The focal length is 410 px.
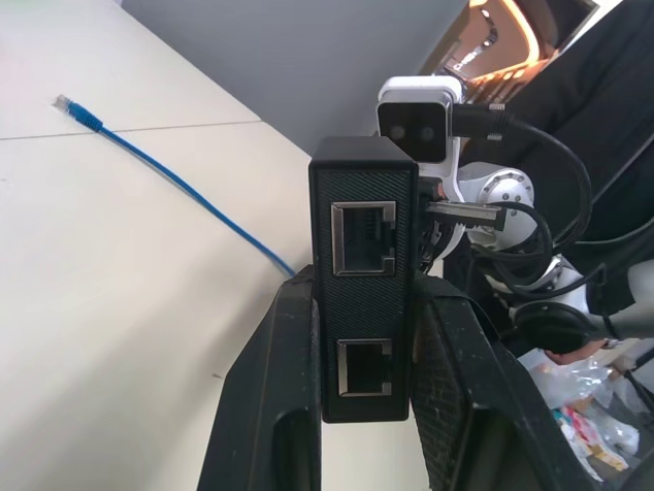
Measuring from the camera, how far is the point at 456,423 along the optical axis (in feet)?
0.20

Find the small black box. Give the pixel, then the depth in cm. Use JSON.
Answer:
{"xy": [365, 277], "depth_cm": 8.1}

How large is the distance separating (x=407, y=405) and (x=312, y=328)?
0.03m

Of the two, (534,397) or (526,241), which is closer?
(534,397)

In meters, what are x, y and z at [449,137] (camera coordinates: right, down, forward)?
(0.070, -0.062, 0.232)

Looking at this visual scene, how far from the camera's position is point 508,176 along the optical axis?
0.34 metres

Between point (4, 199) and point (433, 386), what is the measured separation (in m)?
0.29

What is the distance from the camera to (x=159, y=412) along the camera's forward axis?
0.721 ft

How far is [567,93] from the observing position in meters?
0.72

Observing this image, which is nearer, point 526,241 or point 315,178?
point 315,178

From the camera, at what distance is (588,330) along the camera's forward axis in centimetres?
36.6

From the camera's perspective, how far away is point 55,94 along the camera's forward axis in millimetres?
377

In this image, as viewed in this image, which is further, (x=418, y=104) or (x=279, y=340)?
(x=418, y=104)

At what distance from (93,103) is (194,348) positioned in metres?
0.30

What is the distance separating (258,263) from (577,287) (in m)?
0.30

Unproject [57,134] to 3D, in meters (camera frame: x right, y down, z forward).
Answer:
(-0.227, -0.093, 0.338)

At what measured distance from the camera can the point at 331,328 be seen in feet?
0.27

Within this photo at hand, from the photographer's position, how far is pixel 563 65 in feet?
2.38
